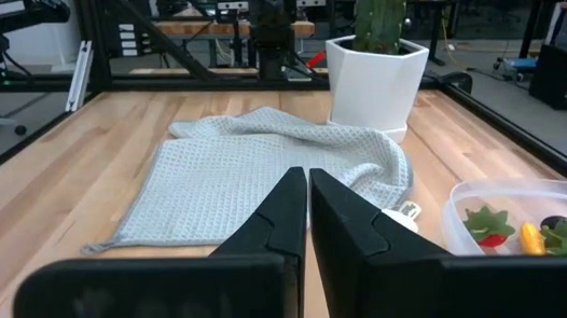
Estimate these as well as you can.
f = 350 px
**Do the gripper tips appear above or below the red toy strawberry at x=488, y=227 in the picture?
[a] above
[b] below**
[a]

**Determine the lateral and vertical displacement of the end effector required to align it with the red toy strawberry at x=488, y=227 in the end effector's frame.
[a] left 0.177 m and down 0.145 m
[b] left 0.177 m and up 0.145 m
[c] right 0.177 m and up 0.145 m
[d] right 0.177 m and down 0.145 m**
[d]

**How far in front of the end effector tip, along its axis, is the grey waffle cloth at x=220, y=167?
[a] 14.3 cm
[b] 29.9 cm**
[b]

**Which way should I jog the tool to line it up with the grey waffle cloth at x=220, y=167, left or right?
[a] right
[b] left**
[b]

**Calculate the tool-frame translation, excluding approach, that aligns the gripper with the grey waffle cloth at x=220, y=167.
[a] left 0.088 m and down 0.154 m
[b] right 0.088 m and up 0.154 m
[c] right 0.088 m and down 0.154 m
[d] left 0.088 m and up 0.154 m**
[a]

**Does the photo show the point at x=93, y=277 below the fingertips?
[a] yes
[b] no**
[a]

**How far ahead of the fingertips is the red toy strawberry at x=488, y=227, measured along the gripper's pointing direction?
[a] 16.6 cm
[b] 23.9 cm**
[a]

